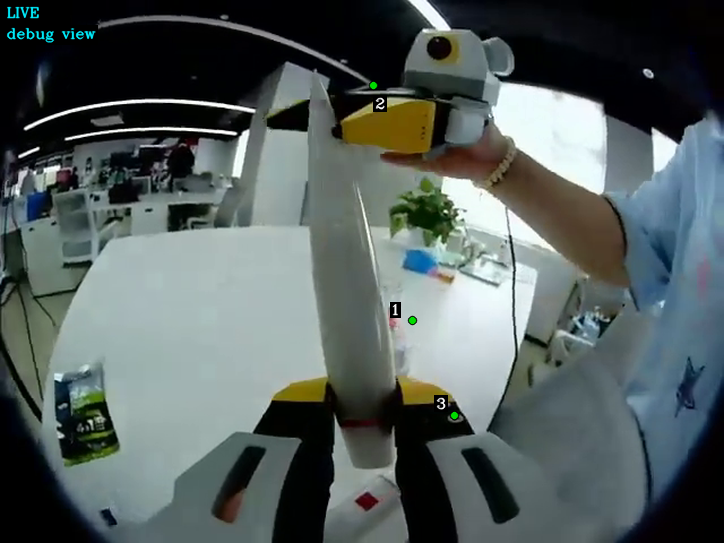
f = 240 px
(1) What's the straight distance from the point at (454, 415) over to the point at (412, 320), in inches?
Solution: I'd say 17.7 inches.
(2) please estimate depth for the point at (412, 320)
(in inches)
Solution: It's 20.2 inches away.
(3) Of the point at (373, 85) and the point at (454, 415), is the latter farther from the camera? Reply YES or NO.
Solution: NO.
